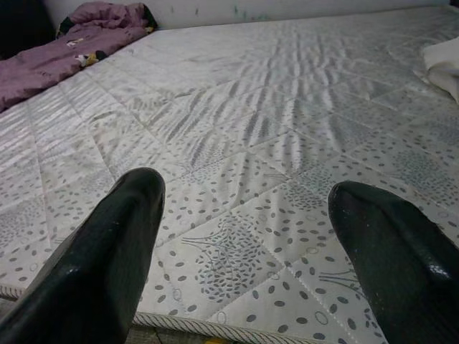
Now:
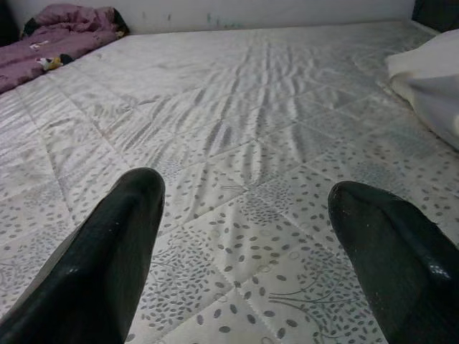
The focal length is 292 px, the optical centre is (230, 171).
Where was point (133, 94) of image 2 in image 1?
[168, 88]
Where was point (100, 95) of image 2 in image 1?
[137, 89]
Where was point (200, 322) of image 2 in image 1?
[256, 297]
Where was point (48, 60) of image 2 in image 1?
[85, 57]
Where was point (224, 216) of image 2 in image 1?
[269, 202]
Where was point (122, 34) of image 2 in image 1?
[152, 29]
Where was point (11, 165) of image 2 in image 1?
[65, 154]
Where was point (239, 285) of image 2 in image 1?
[289, 265]
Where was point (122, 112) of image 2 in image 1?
[160, 105]
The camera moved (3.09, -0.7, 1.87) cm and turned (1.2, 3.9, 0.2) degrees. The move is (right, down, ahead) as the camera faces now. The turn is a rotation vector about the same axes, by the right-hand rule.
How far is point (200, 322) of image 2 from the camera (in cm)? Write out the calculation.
Same point in image 1: (256, 297)
Lens distortion: small
With the camera's turn undone = (256, 297) rotated by (-1.2, -3.9, -0.2) degrees = (237, 304)
Parallax in x = 237 - 200 = 37 px
Pixels from centre = 237 - 230 = 7 px
Depth = (focal length · move right - pixels from centre · move ahead) / parallax = (292 · 3.09 - 7 · 1.87) / 37 = (902.28 - 13.09) / 37 = 889.19 / 37 = 24.0 cm
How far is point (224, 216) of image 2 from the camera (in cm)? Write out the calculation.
Same point in image 1: (269, 202)
Lens distortion: small
With the camera's turn undone = (269, 202) rotated by (-1.2, -3.9, -0.2) degrees = (249, 208)
Parallax in x = 249 - 224 = 25 px
Pixels from centre = 249 - 230 = 19 px
Depth = (focal length · move right - pixels from centre · move ahead) / parallax = (292 · 3.09 - 19 · 1.87) / 25 = (902.28 - 35.53) / 25 = 866.75 / 25 = 34.7 cm
